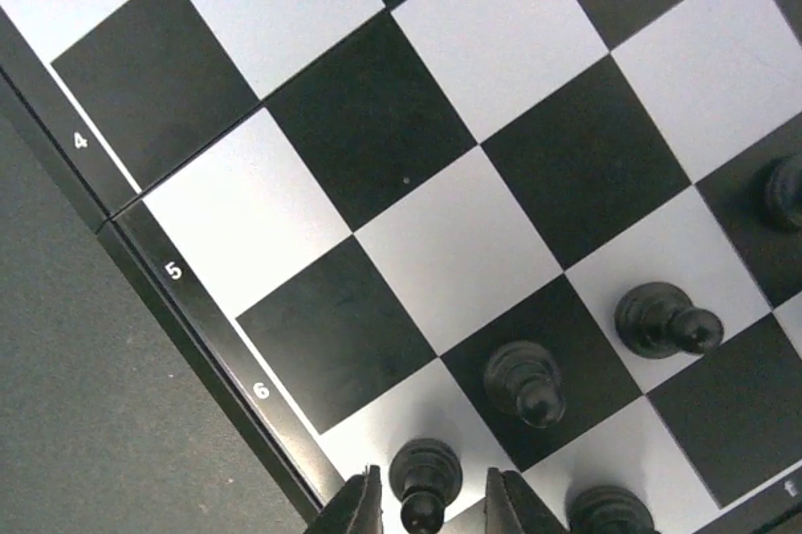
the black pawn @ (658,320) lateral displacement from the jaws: right 4 centimeters
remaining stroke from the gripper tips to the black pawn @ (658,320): 2 centimeters
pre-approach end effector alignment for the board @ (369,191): left 1 centimeter and up 5 centimeters
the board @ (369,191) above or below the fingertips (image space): above
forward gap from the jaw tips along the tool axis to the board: 4 centimeters
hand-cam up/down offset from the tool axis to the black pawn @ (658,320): up 3 centimeters
